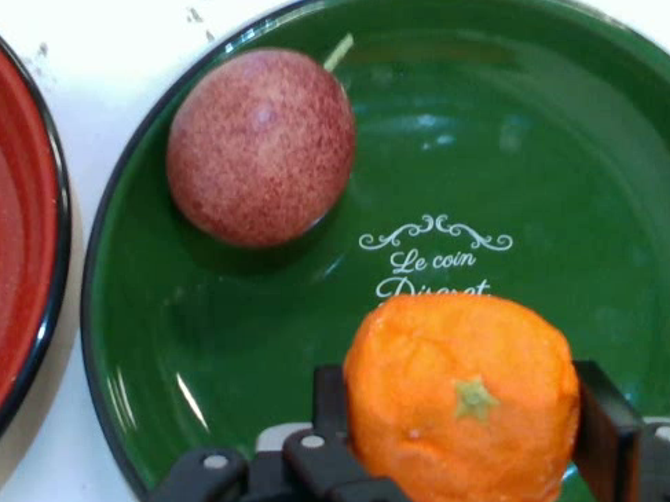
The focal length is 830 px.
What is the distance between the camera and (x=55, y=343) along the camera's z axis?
0.296 m

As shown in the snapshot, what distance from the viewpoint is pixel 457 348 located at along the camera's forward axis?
164 mm

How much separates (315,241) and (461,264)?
5.2 cm

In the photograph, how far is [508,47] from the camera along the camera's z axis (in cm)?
30.5

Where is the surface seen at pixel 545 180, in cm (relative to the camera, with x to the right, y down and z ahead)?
(7.5, -2.5, 30.2)

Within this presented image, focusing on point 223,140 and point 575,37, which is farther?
point 575,37

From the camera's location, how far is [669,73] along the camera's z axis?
0.285 m

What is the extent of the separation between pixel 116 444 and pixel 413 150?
0.147 m

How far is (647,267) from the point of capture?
0.289 m

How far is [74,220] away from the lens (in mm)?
309

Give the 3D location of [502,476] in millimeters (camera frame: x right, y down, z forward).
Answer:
(31, 42, 155)

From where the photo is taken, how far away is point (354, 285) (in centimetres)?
29.5

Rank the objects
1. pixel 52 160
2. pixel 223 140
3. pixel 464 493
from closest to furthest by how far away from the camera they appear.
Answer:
pixel 464 493, pixel 223 140, pixel 52 160

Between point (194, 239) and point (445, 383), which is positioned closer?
point (445, 383)

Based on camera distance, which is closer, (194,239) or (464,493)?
(464,493)

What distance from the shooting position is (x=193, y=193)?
263 millimetres

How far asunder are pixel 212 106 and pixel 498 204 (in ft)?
0.359

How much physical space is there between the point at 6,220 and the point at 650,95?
0.761ft

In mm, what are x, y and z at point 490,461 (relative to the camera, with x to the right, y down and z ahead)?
(29, 39, 154)

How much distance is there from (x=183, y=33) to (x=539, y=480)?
9.50 inches

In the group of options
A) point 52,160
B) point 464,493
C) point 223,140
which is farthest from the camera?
point 52,160

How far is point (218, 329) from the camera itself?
0.955 feet

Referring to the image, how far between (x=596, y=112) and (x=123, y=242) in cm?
17.1
